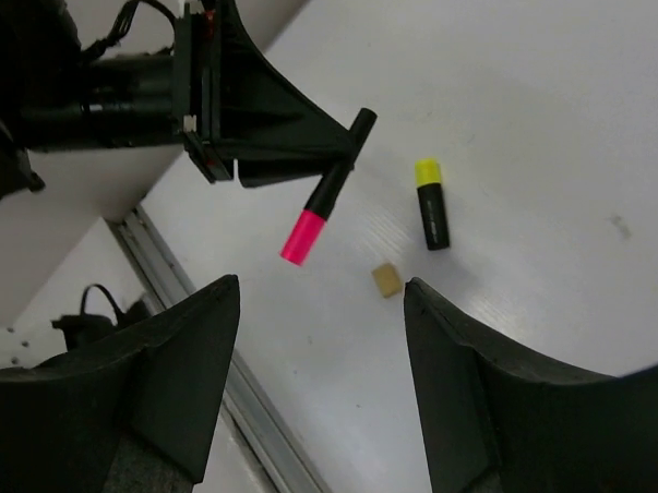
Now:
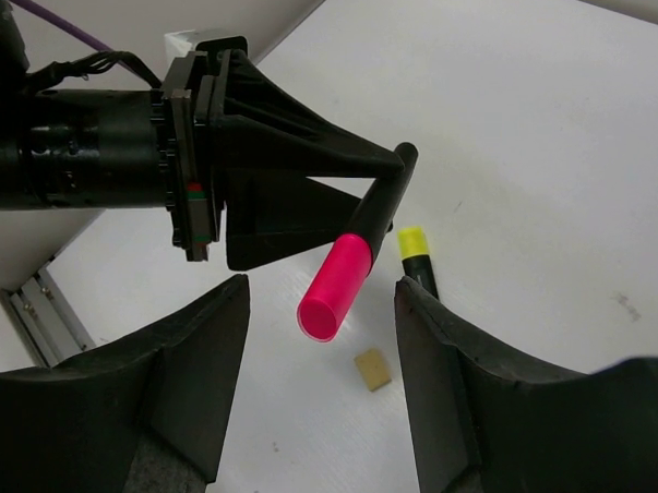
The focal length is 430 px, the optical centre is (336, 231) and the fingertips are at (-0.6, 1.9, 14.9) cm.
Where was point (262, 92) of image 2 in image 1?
[250, 62]
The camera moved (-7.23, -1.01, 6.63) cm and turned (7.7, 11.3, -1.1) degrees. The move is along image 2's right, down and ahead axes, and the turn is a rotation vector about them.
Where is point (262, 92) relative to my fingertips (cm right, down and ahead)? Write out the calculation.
Match in image 1: (250, 62)
Lens distortion: small
With the camera's turn undone = (250, 62) rotated by (-7.7, -11.3, 1.1) degrees = (166, 116)
Parallax in x = 166 - 262 = -96 px
Pixels from centre = 166 - 336 = -170 px
Depth = (focal length * move right - pixels from centre * move ahead) / parallax = (430 * (-7.23) - (-170) * 6.63) / (-96) = (-3108.9 - (-1127.1)) / (-96) = -1981.8 / (-96) = 20.6 cm
Right of the camera = (x - centre x) * depth / focal length = (262 - 336) * 20.6 / 430 = -3.5 cm
Down from the camera = (y - centre y) * depth / focal length = (92 - 231) * 20.6 / 430 = -6.7 cm
Offset = (right, down, depth) - fingertips = (-3.5, -6.7, 20.6) - (-0.6, 1.9, 14.9) = (-2.9, -8.6, 5.7) cm
Between the fingers? no
